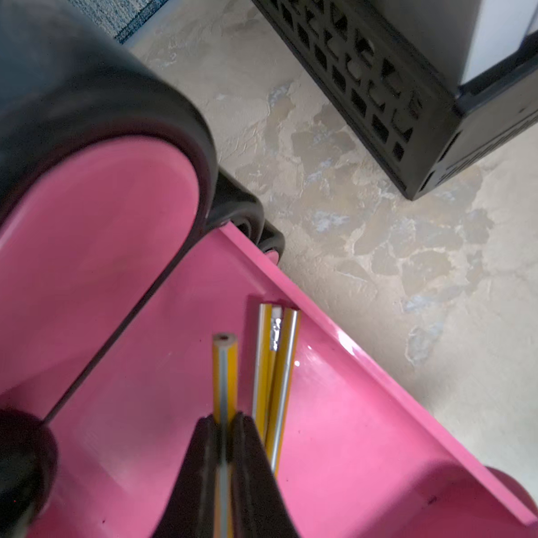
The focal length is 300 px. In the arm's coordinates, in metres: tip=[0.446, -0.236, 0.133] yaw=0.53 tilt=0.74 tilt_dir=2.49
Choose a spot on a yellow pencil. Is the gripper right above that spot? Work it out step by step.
Yellow pencil: pixel (223, 373)
Where the gripper would land: (230, 432)
Offset right in the picture ≈ 0.007 m, after correcting for the viewing angle (in raw pixels, the point is left of the landing spot)
Offset up in the picture ≈ 0.019 m
Picture right, in the arm's axes = (cos(yaw), sin(yaw)) = (cos(0.53), sin(0.53)) = (0.863, 0.506)
Picture up, in the arm's axes = (-sin(yaw), cos(yaw)) = (-0.506, 0.863)
Move = offset right × picture right + offset up × picture up = 0.007 × (0.863, 0.506) + 0.019 × (-0.506, 0.863) = (-0.004, 0.020) m
Target = tip + move = (0.446, -0.236) + (-0.004, 0.020) = (0.442, -0.216) m
Length of the move = √((-0.004)² + 0.020²) = 0.02040 m
Lined up (within 0.02 m)? 0.02040 ≥ 0.02, so no
